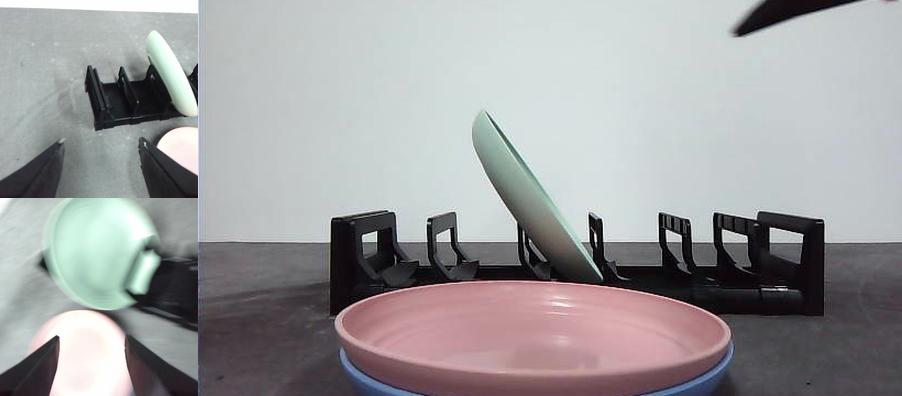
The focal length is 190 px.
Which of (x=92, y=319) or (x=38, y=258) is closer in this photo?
(x=92, y=319)

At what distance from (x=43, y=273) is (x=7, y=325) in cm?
16.5

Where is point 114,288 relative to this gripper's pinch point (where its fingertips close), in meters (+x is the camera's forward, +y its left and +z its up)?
(0.208, -0.032, 0.044)

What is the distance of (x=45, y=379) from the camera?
0.09m

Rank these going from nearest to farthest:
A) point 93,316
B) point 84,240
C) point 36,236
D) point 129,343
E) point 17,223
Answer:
point 129,343 < point 84,240 < point 93,316 < point 36,236 < point 17,223

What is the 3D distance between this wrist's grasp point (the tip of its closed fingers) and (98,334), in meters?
0.24

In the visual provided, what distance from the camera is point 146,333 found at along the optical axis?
327mm

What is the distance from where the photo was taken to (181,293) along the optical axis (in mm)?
312

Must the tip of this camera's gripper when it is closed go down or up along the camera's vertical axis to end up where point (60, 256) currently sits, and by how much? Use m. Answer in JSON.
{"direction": "up", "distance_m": 0.094}

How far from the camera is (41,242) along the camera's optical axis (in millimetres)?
558

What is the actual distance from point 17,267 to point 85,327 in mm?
326

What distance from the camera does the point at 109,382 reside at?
1.046 ft

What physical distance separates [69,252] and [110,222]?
9.9 cm

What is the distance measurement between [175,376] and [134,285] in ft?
0.87

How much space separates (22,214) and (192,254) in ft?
1.97

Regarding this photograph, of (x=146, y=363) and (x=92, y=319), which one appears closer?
(x=146, y=363)

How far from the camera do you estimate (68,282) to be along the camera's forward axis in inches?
11.46

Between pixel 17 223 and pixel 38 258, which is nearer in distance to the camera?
pixel 38 258

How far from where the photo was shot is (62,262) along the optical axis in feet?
0.96

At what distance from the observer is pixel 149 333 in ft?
1.06

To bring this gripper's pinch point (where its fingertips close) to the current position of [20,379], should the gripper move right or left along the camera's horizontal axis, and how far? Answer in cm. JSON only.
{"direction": "left", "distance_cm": 2.7}

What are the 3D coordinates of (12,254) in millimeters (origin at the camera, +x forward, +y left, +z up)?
(597, 280, 138)

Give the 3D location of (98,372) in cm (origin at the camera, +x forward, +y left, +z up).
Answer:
(33.3, 0.1, -13.4)

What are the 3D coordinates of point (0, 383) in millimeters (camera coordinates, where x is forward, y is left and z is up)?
(70, 37, -33)

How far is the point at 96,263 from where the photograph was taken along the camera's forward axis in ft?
1.08

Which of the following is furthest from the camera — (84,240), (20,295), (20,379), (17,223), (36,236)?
(17,223)

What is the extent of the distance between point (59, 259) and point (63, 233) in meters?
0.04
